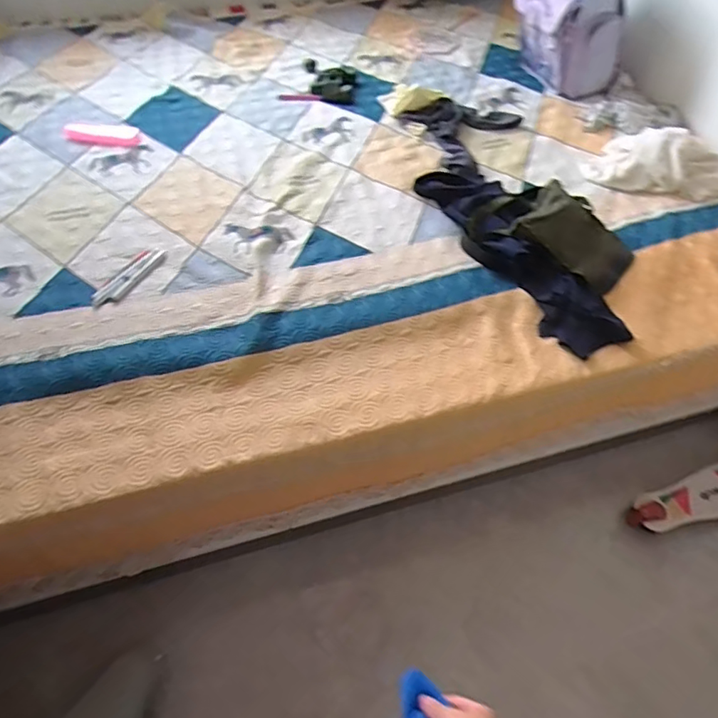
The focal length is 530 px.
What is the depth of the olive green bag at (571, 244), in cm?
122.2
